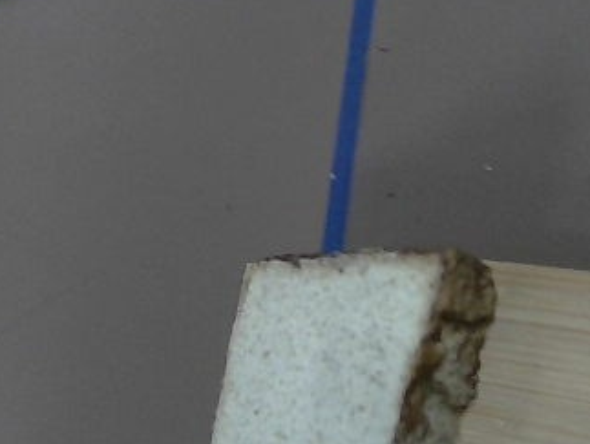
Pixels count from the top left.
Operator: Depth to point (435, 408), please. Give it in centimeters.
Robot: 15.9 cm
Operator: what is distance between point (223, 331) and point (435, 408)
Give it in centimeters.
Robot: 22.8 cm
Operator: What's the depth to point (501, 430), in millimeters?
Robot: 292 mm
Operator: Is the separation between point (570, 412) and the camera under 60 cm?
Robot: yep
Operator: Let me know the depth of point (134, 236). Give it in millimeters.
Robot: 412 mm
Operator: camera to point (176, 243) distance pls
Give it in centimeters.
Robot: 39.8 cm
